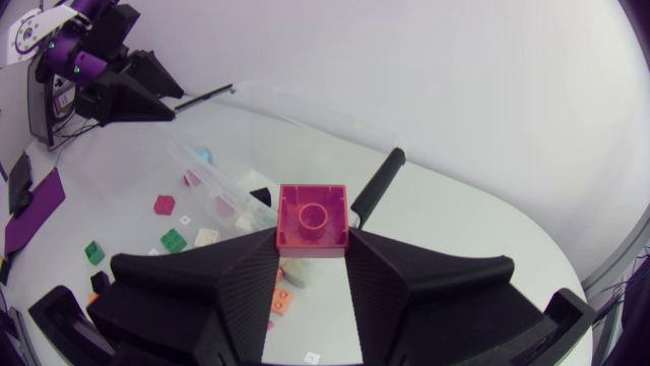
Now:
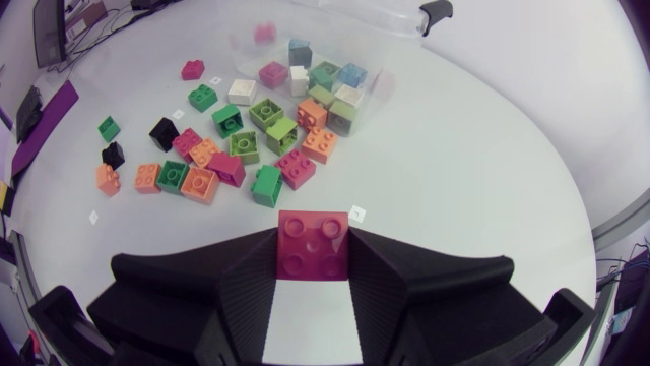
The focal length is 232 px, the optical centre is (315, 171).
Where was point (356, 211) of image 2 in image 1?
[310, 356]
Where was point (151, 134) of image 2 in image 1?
hidden
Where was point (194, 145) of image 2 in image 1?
hidden
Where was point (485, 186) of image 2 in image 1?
hidden
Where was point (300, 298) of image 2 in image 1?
out of view
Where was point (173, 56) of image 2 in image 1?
[147, 179]
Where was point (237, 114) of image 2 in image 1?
hidden
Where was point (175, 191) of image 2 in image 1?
hidden
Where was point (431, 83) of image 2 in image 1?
[395, 205]
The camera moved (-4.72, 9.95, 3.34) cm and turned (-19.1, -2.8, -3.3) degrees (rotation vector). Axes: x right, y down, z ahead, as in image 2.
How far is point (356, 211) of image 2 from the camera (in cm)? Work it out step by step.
Match in image 1: (310, 356)
Lens distortion: too large to triangulate
Depth ~ 24.1 cm
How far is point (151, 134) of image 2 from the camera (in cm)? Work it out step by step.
Match in image 1: hidden, so can't triangulate
Depth ~ 23.3 cm
